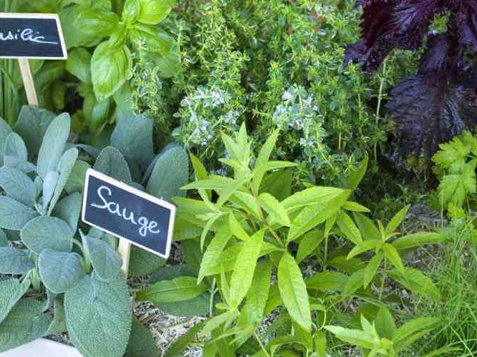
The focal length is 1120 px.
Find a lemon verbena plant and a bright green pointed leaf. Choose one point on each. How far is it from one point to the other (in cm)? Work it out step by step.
Lemon verbena plant: pixel (281, 258), depth ≈ 97.4 cm
Bright green pointed leaf: pixel (294, 291), depth ≈ 94.7 cm
Gap in the image plane ≈ 2.9 cm
Depth gap = 97.4 - 94.7 = 2.7 cm
Straight-line distance = √(gap in the image plane² + depth gap²) = √(2.9² + 2.7²) = 4.0 cm
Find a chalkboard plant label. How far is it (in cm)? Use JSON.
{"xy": [18, 35], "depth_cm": 111.7}
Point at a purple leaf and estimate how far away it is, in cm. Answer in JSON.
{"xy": [432, 112], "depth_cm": 107.7}
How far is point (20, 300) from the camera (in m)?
1.062
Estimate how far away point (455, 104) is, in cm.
107.8
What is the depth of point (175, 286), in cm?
104.8
